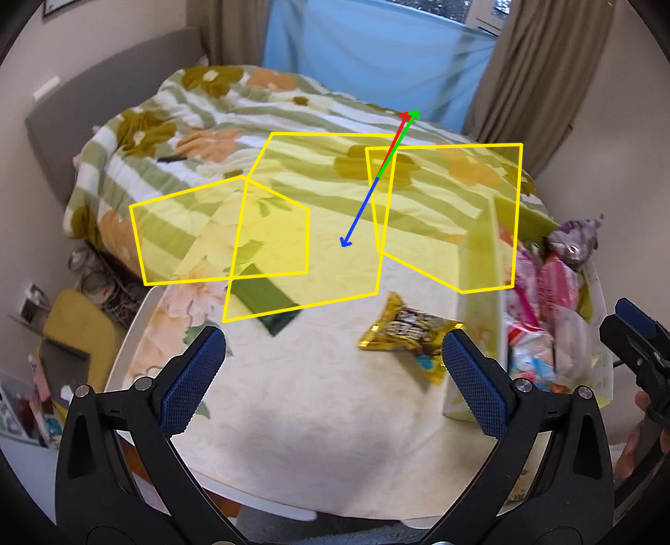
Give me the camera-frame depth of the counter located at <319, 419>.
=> 250 mm
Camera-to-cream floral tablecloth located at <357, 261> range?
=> 380 mm
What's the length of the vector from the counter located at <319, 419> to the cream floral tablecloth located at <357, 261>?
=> 226 mm
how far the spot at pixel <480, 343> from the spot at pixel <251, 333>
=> 272 mm
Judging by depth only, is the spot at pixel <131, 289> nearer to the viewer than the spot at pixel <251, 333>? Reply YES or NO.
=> NO
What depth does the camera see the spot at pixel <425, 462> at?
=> 225 mm
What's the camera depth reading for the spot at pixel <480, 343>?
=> 244 mm
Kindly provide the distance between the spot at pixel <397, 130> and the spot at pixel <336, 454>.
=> 1053 mm
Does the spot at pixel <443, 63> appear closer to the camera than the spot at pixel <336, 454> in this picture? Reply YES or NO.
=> NO
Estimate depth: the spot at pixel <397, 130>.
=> 940 mm
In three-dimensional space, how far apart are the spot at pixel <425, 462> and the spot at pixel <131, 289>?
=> 1187 mm
